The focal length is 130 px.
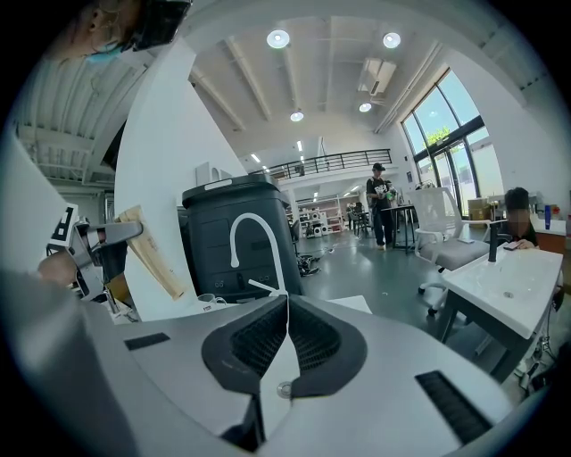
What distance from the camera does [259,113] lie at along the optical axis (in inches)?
179.17

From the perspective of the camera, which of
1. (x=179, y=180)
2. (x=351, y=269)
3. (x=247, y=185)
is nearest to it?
(x=247, y=185)

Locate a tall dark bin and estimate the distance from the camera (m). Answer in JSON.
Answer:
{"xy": [210, 245], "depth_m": 0.601}

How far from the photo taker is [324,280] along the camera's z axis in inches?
69.59

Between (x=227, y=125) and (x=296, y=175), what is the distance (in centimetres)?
360.6

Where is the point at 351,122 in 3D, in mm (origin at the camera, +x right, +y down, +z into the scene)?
(2677, -4569, 4532)

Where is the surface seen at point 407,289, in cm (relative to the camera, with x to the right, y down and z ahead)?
(119.0, 59.3, 102.2)

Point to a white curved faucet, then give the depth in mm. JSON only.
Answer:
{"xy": [274, 245], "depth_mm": 349}

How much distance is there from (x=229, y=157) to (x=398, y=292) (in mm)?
3603

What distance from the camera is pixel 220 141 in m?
2.346

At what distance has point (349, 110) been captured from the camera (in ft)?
14.015

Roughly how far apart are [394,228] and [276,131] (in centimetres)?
565.9

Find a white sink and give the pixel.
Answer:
(513, 282)

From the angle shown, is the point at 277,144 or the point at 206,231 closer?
the point at 206,231

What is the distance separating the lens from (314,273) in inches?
80.26

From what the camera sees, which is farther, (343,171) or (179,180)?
(343,171)

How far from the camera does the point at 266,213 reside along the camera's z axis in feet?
2.068

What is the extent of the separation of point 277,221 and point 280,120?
6.173 m

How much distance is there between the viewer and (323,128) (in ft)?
15.742

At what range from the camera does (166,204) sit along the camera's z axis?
1.599 ft
